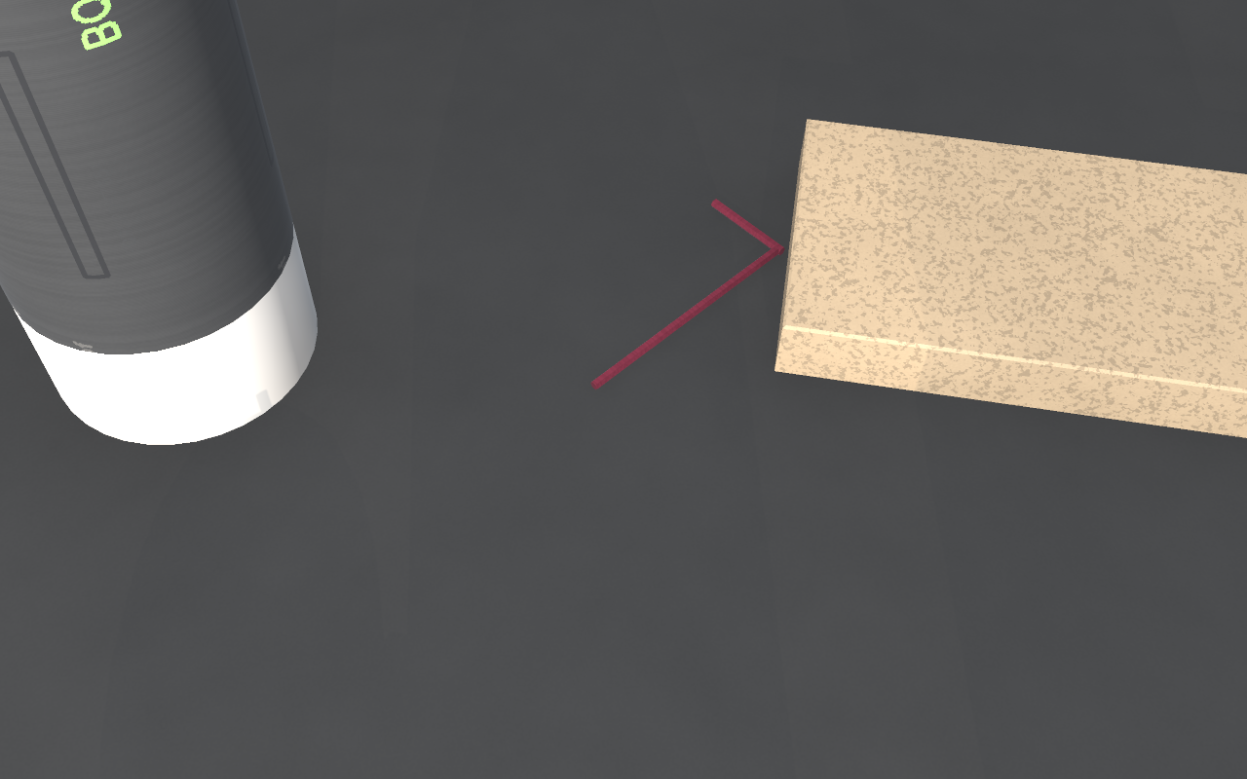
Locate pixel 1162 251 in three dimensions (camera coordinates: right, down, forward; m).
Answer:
(0.160, -0.041, 0.382)

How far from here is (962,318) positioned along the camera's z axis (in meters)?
0.364

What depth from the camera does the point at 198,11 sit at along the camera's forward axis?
27.4 centimetres

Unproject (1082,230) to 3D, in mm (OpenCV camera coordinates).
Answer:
(138, -48, 387)

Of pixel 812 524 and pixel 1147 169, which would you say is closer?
pixel 812 524

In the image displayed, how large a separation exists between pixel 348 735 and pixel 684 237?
0.612 ft

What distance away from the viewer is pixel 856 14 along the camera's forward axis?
482 millimetres

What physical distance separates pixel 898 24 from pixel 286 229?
25.2 centimetres

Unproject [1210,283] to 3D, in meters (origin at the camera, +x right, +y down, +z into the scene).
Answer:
(0.170, -0.031, 0.375)

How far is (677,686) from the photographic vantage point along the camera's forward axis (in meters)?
0.318

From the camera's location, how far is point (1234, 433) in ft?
1.200

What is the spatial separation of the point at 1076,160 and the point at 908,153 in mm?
53

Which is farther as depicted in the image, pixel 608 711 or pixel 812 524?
pixel 812 524

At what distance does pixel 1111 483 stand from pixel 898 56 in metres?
0.187

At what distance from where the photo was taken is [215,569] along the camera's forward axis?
0.335m

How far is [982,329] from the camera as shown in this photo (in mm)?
362

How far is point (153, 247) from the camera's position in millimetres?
301

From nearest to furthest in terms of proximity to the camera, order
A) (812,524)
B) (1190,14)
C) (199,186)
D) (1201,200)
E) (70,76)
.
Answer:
(70,76) → (199,186) → (812,524) → (1201,200) → (1190,14)

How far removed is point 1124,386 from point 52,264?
10.98 inches

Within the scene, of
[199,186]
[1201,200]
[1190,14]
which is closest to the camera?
[199,186]

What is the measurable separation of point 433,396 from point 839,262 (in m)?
0.124

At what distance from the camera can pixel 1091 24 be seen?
48.1cm

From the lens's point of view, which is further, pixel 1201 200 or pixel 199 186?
pixel 1201 200
